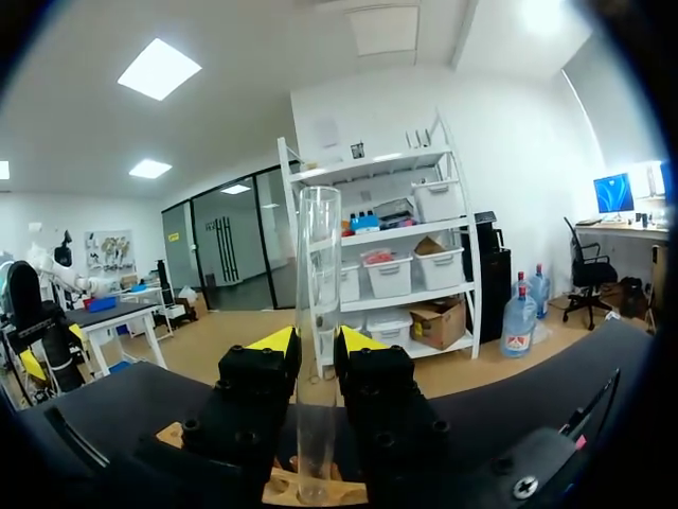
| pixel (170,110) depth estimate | 1.80 m |
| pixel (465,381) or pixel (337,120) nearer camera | Pixel (465,381) |
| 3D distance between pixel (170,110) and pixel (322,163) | 2.12 m |
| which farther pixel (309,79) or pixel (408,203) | Pixel (309,79) |
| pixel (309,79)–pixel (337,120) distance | 0.64 m |
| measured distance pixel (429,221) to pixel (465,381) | 1.05 m |
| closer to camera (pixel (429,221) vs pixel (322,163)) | Pixel (429,221) |
